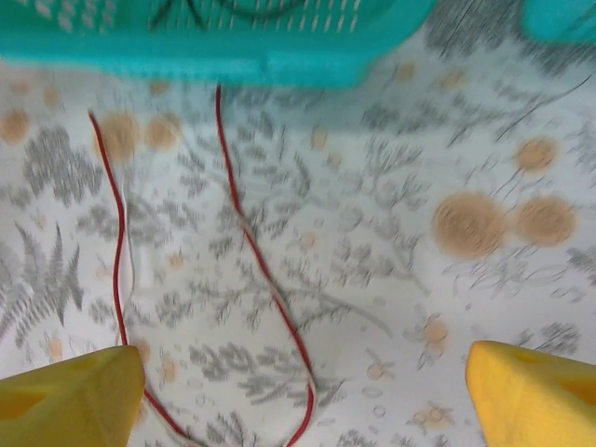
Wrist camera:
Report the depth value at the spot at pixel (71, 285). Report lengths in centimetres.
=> Depth: 27.6 centimetres.
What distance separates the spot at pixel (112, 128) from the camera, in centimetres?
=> I'd estimate 28.3 centimetres.
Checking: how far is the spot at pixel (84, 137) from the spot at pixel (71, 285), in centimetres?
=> Just about 11.7 centimetres.
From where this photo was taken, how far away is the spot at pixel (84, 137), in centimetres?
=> I'd estimate 28.9 centimetres.
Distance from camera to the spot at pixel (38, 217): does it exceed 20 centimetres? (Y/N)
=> Y.
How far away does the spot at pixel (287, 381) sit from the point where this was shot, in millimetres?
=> The camera is 229 millimetres from the spot at pixel (287, 381).
